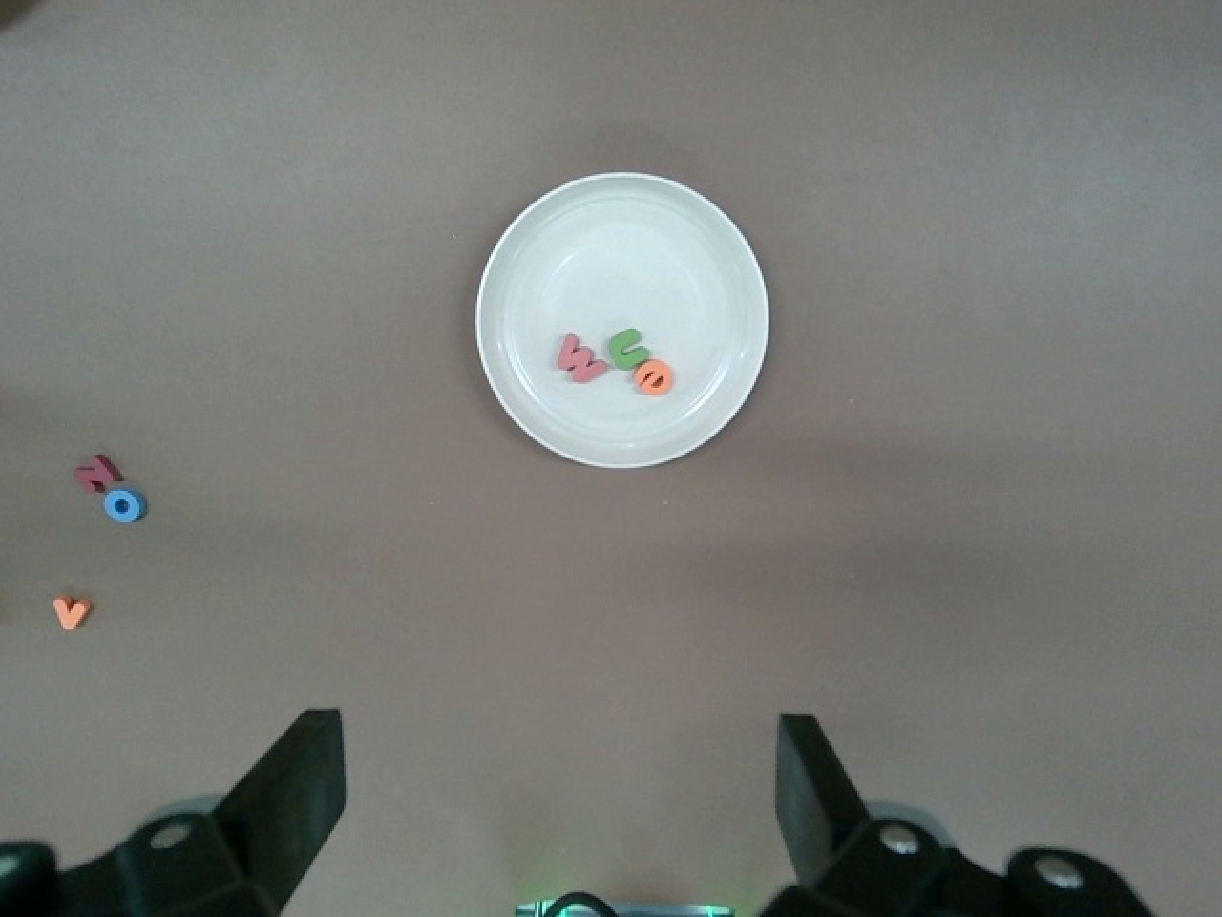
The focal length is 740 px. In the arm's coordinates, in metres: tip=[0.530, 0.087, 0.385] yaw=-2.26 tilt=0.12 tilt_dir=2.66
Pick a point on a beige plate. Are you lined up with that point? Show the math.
Beige plate: at (573, 230)
Spot straight below the gripper: (582, 422)
Offset right in the image ≈ -0.003 m
Offset up in the image ≈ 0.133 m
Image right, in the arm's axes = (cos(yaw), sin(yaw)) = (cos(-2.26), sin(-2.26)) = (-0.636, -0.772)
Image up, in the arm's axes = (-sin(yaw), cos(yaw)) = (0.772, -0.636)
Move = offset right × image right + offset up × image up = -0.003 × (-0.636, -0.772) + 0.133 × (0.772, -0.636) = (0.105, -0.082) m
Goal = tip + move = (0.530, 0.087) + (0.105, -0.082) = (0.635, 0.005) m
Distance to move = √(0.105² + (-0.082)²) = 0.133 m
Lined up (within 0.02 m)? 0.133 ≥ 0.02, so no
